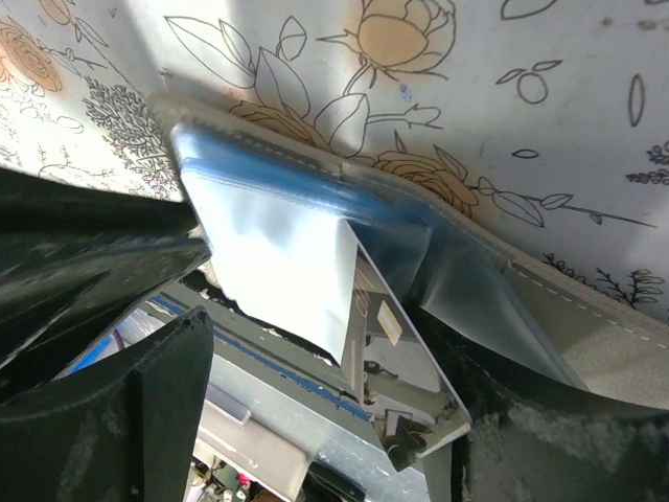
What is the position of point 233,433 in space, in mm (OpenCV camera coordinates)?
(-136, 246, 598)

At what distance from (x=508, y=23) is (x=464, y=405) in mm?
68

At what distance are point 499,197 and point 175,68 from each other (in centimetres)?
8.8

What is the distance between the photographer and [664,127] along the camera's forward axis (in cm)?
7.0

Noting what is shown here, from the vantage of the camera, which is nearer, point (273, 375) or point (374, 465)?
point (273, 375)

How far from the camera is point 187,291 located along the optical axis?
280 mm

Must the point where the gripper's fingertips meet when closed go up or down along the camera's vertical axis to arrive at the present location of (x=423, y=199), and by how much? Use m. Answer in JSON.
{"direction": "up", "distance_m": 0.032}

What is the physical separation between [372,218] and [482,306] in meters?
0.033

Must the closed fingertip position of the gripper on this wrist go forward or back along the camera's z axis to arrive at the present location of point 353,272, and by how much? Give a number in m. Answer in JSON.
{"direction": "back", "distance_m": 0.031}

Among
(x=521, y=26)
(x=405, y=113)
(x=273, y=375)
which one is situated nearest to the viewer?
(x=521, y=26)

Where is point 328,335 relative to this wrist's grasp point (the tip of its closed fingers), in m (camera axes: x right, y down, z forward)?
(0.007, 0.008, 0.002)

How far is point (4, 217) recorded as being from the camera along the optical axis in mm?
113

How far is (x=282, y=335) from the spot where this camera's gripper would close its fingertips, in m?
0.104

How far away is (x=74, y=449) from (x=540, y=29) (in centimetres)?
9.1

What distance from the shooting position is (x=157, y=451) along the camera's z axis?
0.308 feet

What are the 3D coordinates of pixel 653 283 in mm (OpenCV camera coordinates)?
(64, 7, 94)

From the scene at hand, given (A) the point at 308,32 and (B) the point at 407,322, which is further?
(B) the point at 407,322

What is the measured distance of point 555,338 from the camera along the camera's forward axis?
4.48 inches

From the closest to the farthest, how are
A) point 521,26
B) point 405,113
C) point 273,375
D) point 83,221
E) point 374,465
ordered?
point 521,26
point 405,113
point 83,221
point 273,375
point 374,465

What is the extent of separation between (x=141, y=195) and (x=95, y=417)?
0.148 m

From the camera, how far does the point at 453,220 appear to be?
0.342ft

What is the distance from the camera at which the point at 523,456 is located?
0.066m

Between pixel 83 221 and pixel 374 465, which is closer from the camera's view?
pixel 83 221

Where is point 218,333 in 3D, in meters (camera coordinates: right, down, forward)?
(-0.083, 0.059, 0.317)

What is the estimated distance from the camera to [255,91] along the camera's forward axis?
0.109 metres

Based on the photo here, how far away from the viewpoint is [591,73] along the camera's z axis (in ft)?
0.228

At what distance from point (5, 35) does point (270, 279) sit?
4.94 inches
